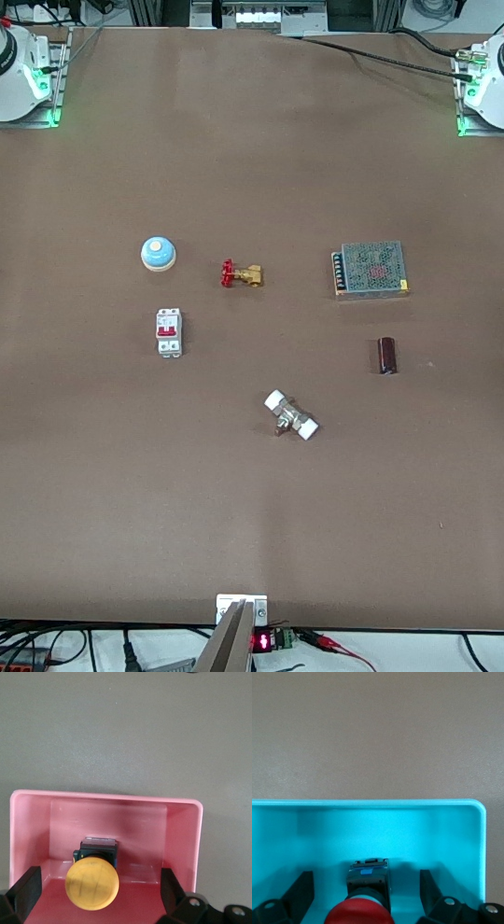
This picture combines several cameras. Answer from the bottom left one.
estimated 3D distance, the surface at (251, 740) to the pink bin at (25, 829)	0.246 m
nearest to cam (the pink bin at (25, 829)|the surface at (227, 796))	The pink bin at (25, 829)
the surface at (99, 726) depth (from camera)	0.216 m
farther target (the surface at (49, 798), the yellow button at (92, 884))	The surface at (49, 798)
